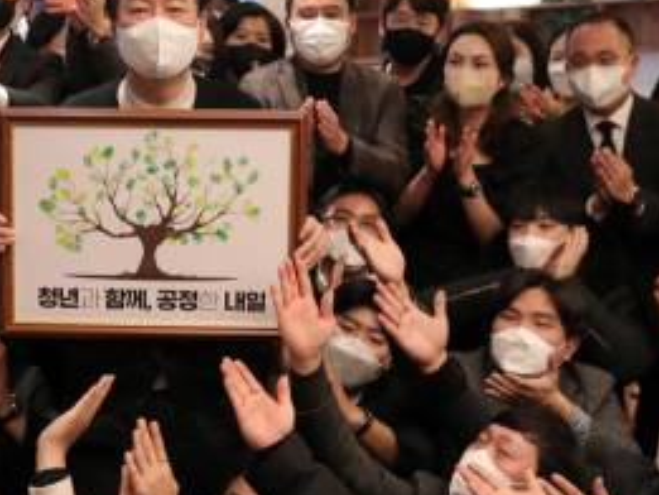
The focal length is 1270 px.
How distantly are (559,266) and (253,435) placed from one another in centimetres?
155

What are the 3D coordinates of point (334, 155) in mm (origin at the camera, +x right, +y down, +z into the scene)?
(13, -267, 3681)

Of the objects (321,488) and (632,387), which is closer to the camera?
(321,488)

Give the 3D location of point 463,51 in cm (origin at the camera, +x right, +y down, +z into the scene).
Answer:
(41, -61, 400)

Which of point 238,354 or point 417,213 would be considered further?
point 417,213

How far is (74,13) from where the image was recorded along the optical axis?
3515 millimetres

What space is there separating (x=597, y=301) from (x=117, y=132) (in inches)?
64.3

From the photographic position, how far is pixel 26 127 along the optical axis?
2.47 m

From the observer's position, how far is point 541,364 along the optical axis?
3.36 m

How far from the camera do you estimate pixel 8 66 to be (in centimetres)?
345

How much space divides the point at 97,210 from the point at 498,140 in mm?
1900

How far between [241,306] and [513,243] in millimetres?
1429

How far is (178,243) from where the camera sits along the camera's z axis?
97.9 inches

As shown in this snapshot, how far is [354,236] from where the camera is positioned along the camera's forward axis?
3.07 meters

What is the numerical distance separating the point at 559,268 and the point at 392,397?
2.11ft

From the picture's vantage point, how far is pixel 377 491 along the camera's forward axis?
2738 millimetres

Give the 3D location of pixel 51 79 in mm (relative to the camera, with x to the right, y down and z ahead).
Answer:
(-779, -472, 3488)

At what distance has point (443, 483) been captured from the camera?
114 inches

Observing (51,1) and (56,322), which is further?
(51,1)

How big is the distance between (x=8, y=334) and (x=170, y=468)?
460 mm

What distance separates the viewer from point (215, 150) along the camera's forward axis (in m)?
2.52
